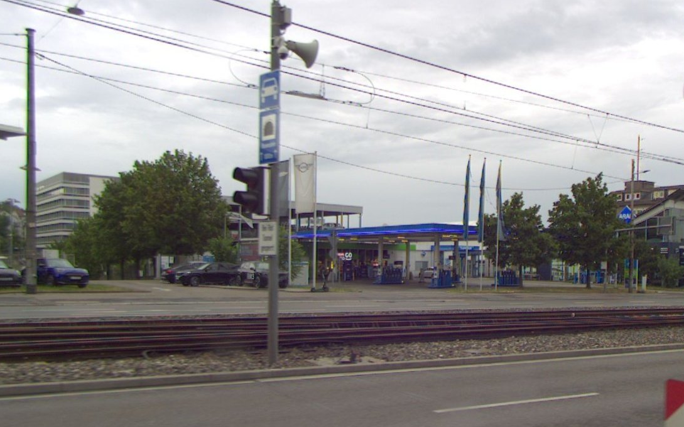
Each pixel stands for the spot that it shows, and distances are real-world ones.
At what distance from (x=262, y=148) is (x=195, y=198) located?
49.6 meters

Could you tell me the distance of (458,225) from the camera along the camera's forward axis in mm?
52697

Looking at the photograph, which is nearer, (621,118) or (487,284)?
(621,118)

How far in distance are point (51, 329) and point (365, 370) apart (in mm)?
6559

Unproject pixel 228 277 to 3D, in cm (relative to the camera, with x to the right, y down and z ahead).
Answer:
(-767, 430, 4329)

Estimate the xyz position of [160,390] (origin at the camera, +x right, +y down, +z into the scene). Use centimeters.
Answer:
(-243, 232, 846)

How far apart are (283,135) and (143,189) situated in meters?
55.3

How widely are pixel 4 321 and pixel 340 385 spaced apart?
31.2 feet

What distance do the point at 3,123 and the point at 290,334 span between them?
33.2m

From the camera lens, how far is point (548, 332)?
1605 centimetres

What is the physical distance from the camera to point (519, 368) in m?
10.8

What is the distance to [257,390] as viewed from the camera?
8542 mm

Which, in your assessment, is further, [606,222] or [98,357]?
[606,222]

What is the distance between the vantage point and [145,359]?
401 inches

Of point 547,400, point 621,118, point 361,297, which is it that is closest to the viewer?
point 621,118

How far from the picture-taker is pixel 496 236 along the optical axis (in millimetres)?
49341

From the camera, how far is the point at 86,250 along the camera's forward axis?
267ft

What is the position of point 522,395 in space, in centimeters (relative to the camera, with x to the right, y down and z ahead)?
(245, 238, 802)

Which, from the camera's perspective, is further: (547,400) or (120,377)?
(120,377)

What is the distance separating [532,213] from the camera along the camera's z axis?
49.8 metres

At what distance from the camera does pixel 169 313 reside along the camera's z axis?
17.8 m

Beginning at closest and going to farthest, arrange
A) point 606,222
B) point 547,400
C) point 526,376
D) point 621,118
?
point 621,118 < point 547,400 < point 526,376 < point 606,222

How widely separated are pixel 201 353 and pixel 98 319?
5.52 meters
